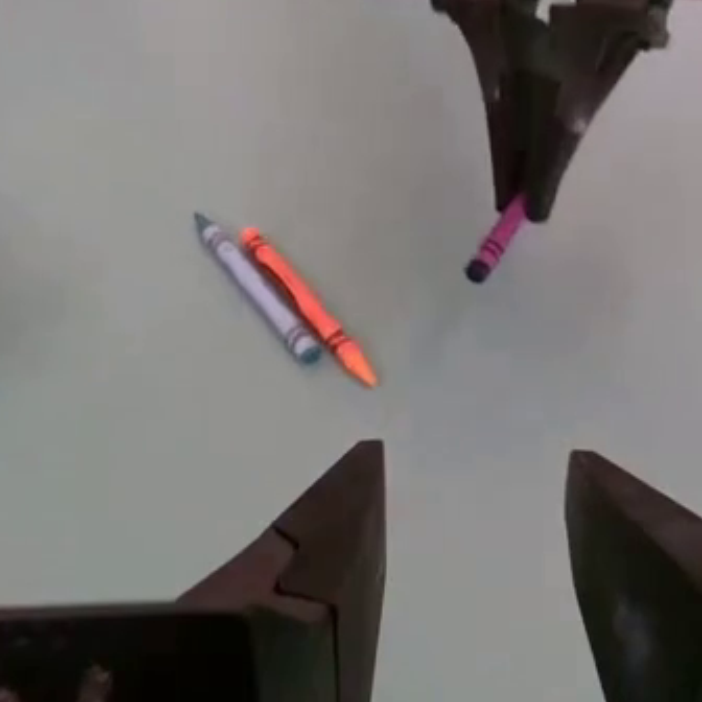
Distance between end-effector fingertips and the blue-grey crayon at <299, 341>?
A) 31 centimeters
B) 17 centimeters
=> B) 17 centimeters
how far is the hand from the orange crayon at <258, 247> at the finger tips
A) 10 centimeters
B) 21 centimeters
C) 41 centimeters
D) 80 centimeters
=> B) 21 centimeters
